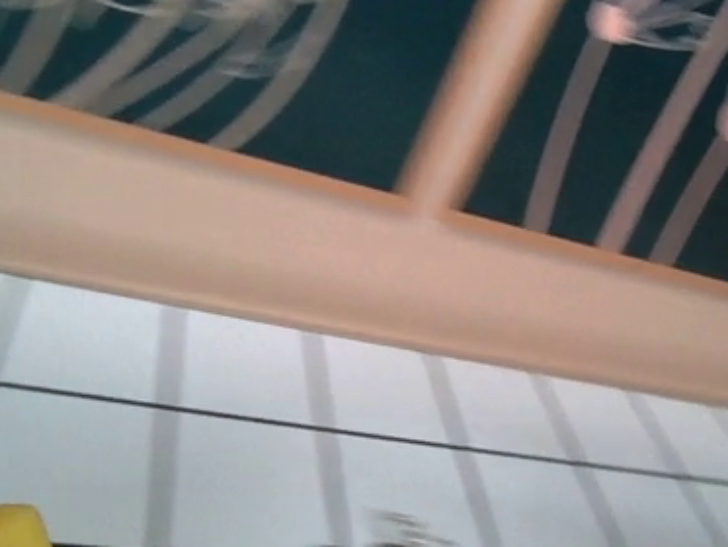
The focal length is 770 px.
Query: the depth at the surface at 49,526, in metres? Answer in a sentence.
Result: The distance from the camera to the surface at 49,526 is 0.384 metres.
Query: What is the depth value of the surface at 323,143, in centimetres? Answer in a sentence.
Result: Looking through the camera, the surface at 323,143 is about 52.8 centimetres away.
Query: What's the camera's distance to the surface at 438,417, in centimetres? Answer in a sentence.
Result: The z-distance from the camera to the surface at 438,417 is 55.3 centimetres.
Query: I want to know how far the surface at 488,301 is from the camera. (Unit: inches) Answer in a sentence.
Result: The surface at 488,301 lies at roughly 24.9 inches from the camera.
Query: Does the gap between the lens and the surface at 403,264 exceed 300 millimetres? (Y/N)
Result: Y
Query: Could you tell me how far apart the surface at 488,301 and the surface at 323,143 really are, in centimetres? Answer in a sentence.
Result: Measured in 3D, the distance from the surface at 488,301 to the surface at 323,143 is 20.1 centimetres.
